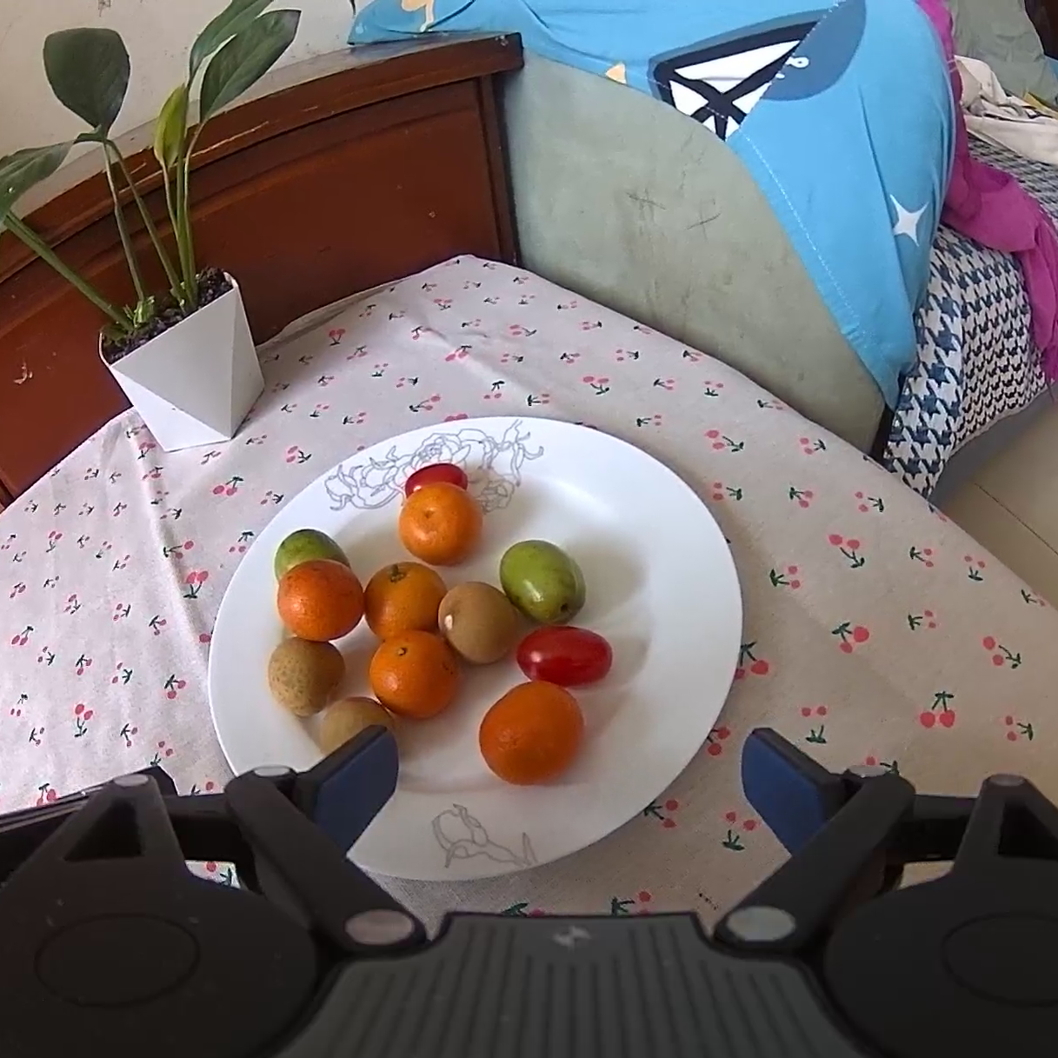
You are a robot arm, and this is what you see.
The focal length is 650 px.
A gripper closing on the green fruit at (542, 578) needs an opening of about 34 millimeters.
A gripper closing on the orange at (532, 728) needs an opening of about 33 millimeters.
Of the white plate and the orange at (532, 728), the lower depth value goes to the orange.
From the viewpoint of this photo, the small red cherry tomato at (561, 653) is 212 millimeters away.
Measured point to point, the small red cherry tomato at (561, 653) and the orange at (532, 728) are 33 millimeters apart.
